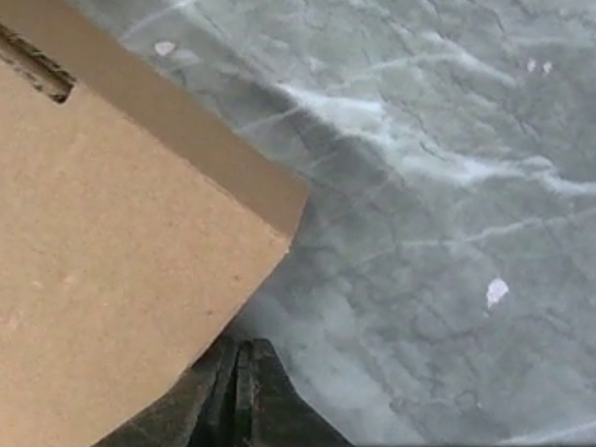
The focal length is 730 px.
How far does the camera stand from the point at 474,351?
148 mm

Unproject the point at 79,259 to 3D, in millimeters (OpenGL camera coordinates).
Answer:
(-37, -6, -122)

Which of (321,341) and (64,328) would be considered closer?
(64,328)

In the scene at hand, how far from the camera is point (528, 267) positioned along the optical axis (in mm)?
143

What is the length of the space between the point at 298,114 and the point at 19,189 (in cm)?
5.2

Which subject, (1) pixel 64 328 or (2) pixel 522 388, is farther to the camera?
(2) pixel 522 388

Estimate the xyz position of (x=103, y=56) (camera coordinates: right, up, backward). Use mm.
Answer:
(-34, 29, -126)

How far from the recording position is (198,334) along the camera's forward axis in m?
0.125

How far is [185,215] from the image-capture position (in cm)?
11.8

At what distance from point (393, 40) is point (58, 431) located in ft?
0.313

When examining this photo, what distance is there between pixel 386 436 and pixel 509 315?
0.119 ft

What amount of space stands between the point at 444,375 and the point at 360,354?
0.018 m

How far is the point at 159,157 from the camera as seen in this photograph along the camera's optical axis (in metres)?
0.115

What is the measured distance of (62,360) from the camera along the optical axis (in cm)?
13.0

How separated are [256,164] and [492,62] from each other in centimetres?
4.6

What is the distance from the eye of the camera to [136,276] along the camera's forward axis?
122 millimetres

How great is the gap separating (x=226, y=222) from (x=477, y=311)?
0.058 m

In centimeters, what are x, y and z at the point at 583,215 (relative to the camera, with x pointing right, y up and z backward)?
(5.4, 0.1, -14.0)

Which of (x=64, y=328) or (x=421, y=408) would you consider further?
(x=421, y=408)

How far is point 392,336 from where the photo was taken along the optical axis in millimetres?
149

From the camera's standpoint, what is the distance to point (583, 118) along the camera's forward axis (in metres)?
0.136
